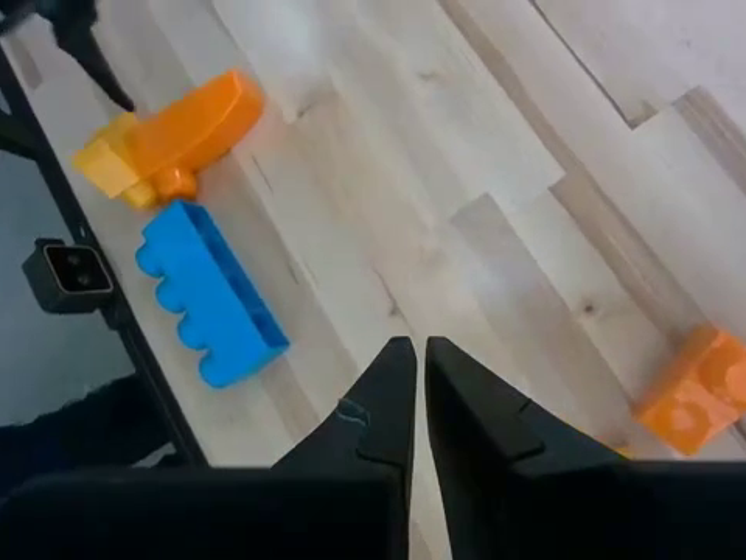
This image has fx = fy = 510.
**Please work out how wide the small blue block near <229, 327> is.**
The physical width of the small blue block near <229, 327> comes out to 5.7 cm.

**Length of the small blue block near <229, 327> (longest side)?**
Tip to tip, the small blue block near <229, 327> measures about 13.1 cm.

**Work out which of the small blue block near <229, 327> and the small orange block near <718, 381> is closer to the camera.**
The nearer to the camera, of the small blue block near <229, 327> and the small orange block near <718, 381>, is the small orange block.

